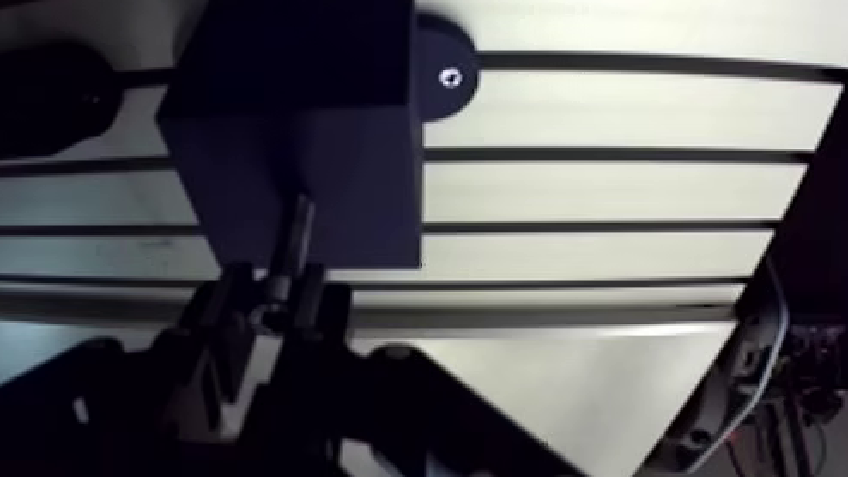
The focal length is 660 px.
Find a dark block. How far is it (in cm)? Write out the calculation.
Location: (287, 115)
Edge pixels: (164, 136), (420, 122)
Size in the image = √((420 − 164)² + (136 − 122)²) = 256 px
True size ≈ 7.6 cm
Depth = focal length × true size ÷ size in the image = 660 × 7.6 ÷ 256 = 19.6 cm
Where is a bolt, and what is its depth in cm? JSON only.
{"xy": [452, 76], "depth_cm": 23.8}
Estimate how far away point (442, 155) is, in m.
0.289
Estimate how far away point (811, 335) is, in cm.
199.2
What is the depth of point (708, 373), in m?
0.429
